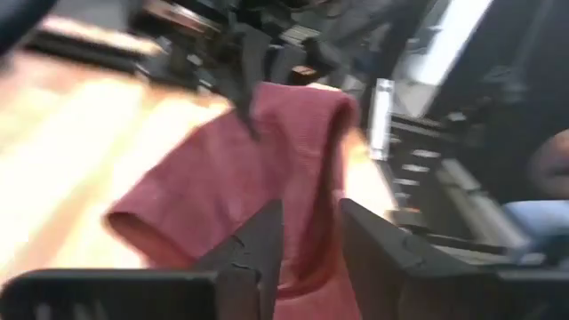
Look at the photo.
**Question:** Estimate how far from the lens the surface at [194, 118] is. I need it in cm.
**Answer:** 45.7 centimetres

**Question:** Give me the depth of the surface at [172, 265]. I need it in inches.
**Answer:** 6.0 inches

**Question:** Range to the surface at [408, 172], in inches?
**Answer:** 26.1 inches

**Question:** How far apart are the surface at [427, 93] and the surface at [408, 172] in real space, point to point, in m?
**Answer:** 2.878 metres

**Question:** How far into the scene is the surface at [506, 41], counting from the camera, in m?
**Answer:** 2.129 metres

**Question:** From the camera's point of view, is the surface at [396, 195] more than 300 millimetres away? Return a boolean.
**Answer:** true

